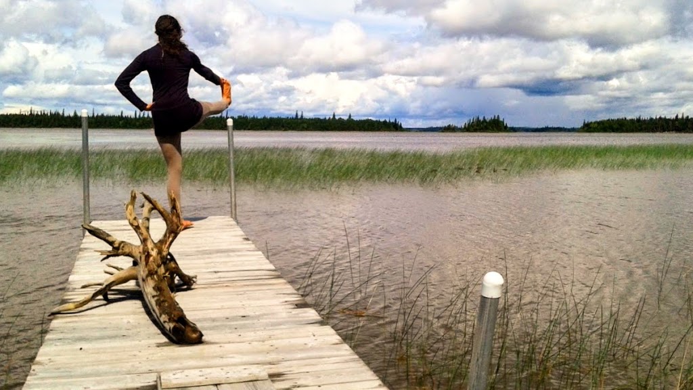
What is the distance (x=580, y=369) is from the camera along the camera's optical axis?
5.04 metres

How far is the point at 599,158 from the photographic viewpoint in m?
27.2

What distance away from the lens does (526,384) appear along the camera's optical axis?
4766mm

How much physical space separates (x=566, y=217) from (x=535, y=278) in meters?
5.31

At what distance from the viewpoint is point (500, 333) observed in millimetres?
5668

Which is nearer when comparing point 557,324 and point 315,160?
point 557,324

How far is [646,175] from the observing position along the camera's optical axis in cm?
2183

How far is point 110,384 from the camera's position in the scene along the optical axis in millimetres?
3043

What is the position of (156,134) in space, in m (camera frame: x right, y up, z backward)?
(-2.01, 0.64, -6.91)

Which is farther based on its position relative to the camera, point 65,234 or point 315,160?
point 315,160

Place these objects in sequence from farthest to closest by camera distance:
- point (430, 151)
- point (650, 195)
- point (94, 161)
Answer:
point (430, 151), point (94, 161), point (650, 195)

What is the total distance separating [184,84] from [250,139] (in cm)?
4983

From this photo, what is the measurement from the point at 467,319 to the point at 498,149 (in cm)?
2495

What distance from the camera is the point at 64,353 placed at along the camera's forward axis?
11.4 ft

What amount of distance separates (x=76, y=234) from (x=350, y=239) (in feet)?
14.1

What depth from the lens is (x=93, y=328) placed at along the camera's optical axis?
3961 mm

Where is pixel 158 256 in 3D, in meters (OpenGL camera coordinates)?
(-1.30, -0.43, -4.47)

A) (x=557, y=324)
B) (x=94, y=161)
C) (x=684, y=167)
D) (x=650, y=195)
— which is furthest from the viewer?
(x=684, y=167)

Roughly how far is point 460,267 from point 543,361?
3373 millimetres

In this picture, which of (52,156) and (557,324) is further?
(52,156)

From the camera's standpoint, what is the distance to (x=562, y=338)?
5633 mm

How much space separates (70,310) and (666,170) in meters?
24.2

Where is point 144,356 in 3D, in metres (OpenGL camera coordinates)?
(-1.07, -0.85, -3.44)
